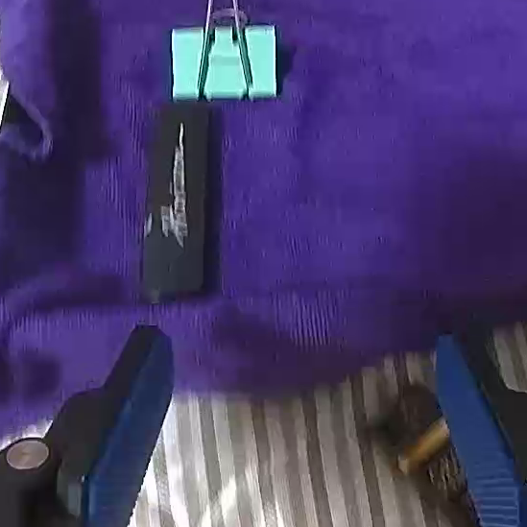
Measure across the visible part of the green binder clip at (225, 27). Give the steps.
True size ≈ 3.8 cm
Edge pixels: (177, 29), (272, 26)
Apparent size = √((272 - 177)² + (29 - 26)²) = 95 px
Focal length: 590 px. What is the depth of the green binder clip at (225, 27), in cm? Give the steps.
Distance = focal length × true size / apparent size = 590 × 3.8 / 95 = 23.6 cm
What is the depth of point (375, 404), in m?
0.175
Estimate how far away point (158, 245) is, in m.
0.184
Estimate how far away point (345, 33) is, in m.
0.256
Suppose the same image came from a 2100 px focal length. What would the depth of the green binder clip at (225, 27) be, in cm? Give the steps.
Distance = focal length × true size / apparent size = 2100 × 3.8 / 95 = 84.0 cm
